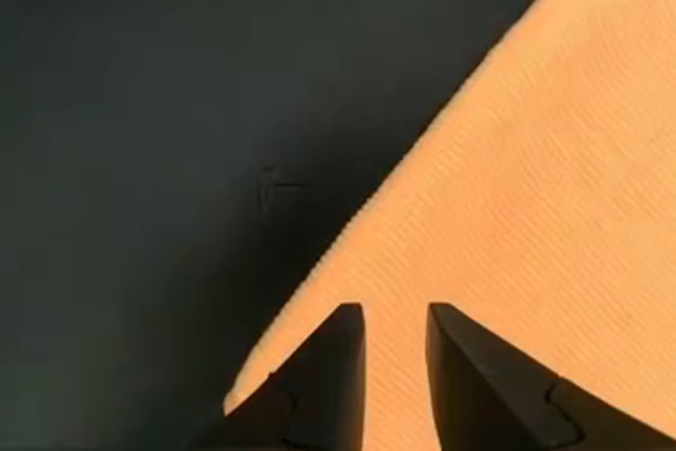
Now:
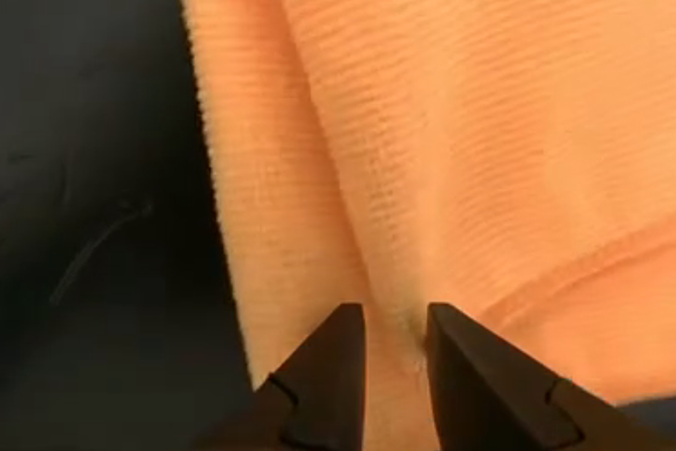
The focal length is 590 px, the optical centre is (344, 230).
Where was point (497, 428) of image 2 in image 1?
on the gripper
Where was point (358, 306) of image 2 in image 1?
on the gripper
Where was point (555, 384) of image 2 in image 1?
on the gripper
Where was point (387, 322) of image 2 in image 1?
out of view
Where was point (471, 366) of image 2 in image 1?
on the gripper
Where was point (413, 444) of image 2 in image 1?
out of view
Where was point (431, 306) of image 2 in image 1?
on the gripper
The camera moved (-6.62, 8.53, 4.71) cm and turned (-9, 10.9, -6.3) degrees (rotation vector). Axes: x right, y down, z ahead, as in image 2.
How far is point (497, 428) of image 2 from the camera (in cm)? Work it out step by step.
Match in image 1: it moves with the camera, so can't triangulate
Estimated depth ≈ 7.0 cm
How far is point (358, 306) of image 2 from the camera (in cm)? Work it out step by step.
Match in image 1: it moves with the camera, so can't triangulate
Estimated depth ≈ 10.5 cm
